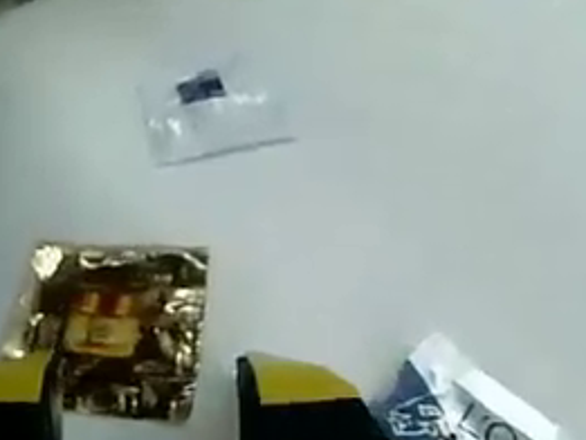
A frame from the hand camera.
Question: Estimate the distance that separates the gold foil sachet near (104, 326) and the surface at (261, 191). Round it. Write numbers in words.
Answer: eight centimetres

Question: From the camera, how far is the gold foil sachet near (104, 326)? Round it. Write numbers in words.
Answer: fourteen centimetres

Question: Estimate, in the real 3D scene, the distance from the white table near (519, 169) to the surface at (113, 367). Round it. Write numbers in words.
Answer: nineteen centimetres

Question: From the surface at (106, 182), how far is the surface at (252, 391)? Round it. Write numbers in words.
Answer: thirteen centimetres

Question: distance from camera to the surface at (178, 160)? Round it. Write numbers in words.
Answer: nineteen centimetres

Question: Is the white table near (519, 169) more distant from the camera than 10 centimetres?
Answer: yep

Question: What distance separates the surface at (178, 160) from the surface at (517, 153)? Round it. Write numbers in words.
Answer: sixteen centimetres

